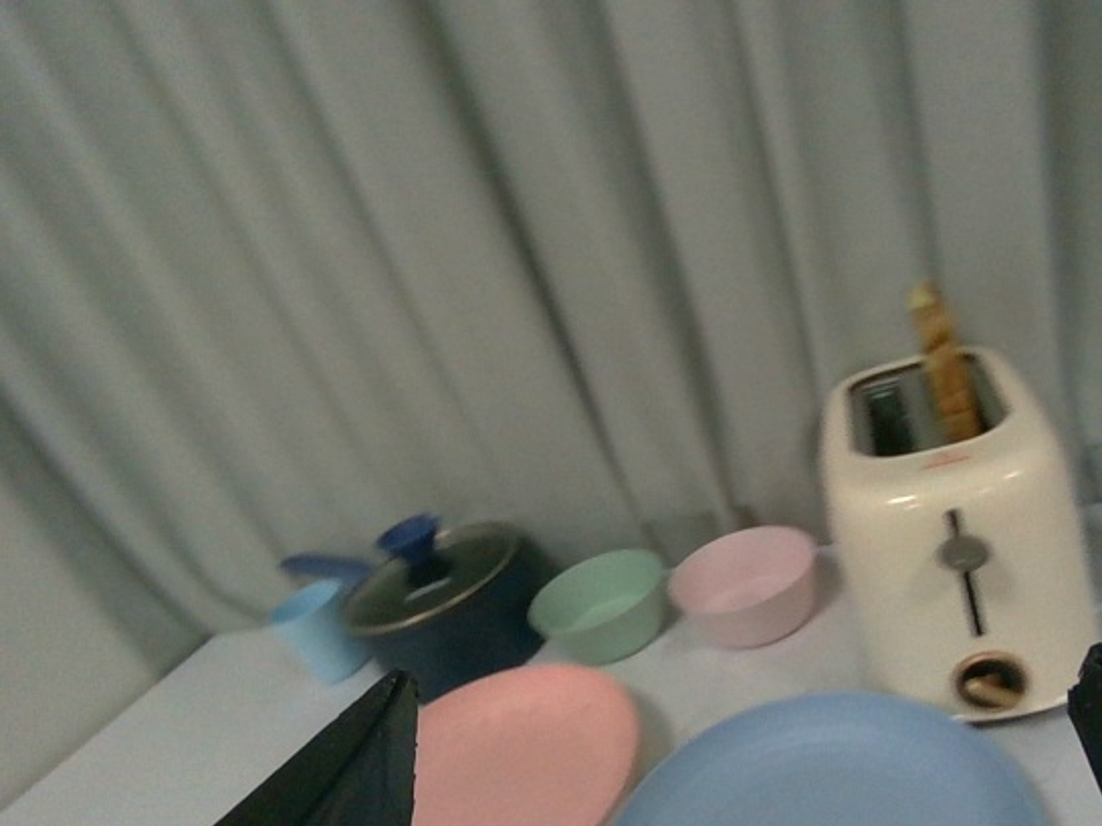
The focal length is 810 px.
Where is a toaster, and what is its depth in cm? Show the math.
Pixel: (957, 536)
Endpoints: (843, 569), (1077, 507)
Apparent size = sqrt((1077 - 843)**2 + (569 - 507)**2) = 242 px
Physical size ~ 12.5 cm
Distance from the camera = focal length * physical size / apparent size = 810 * 12.5 / 242 = 41.8 cm
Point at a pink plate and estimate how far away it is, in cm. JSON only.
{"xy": [527, 752], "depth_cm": 57.5}
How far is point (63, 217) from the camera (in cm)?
69.1
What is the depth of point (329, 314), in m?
0.688
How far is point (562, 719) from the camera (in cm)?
59.0
